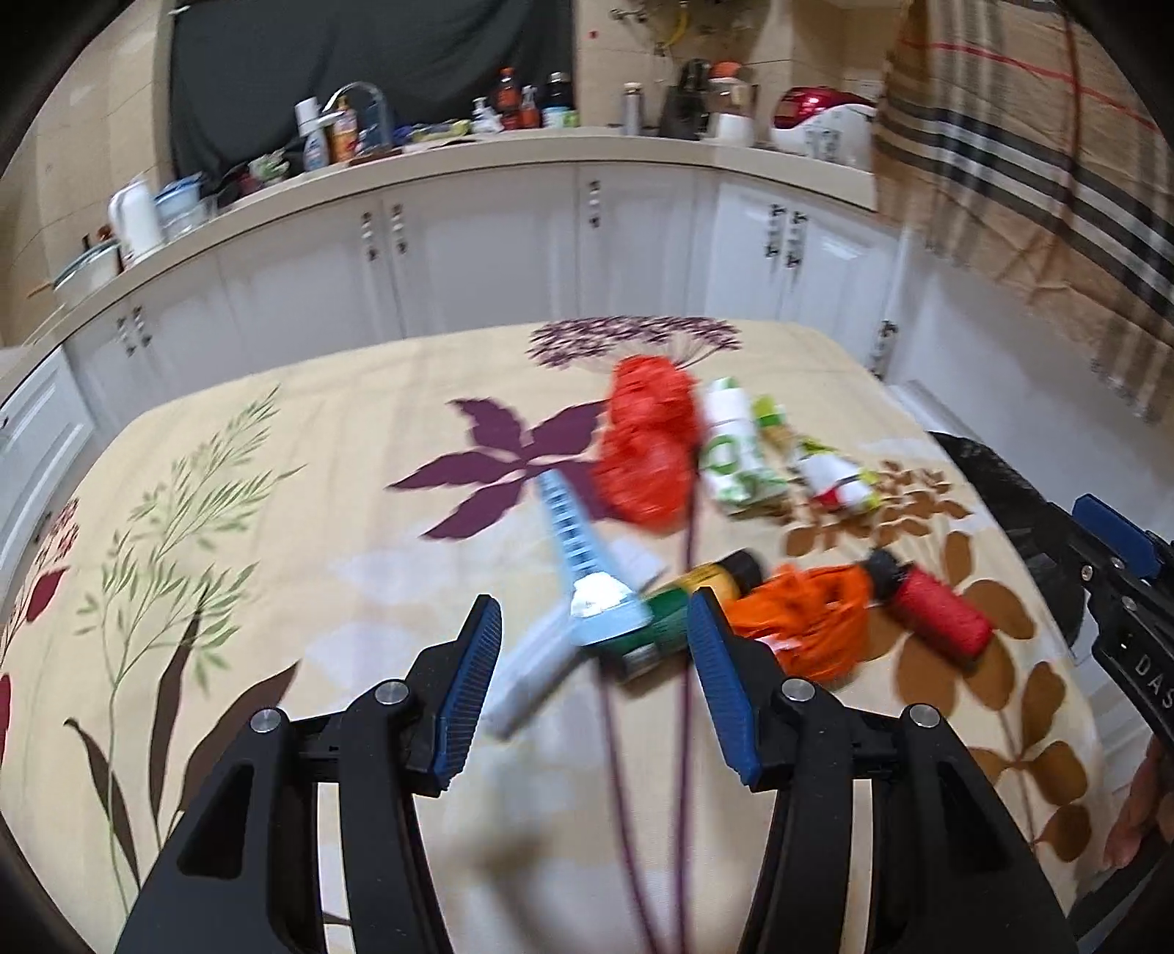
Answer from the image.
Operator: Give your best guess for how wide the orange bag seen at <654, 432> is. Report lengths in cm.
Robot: 4.3
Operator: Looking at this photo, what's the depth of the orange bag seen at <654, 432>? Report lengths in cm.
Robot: 20.4
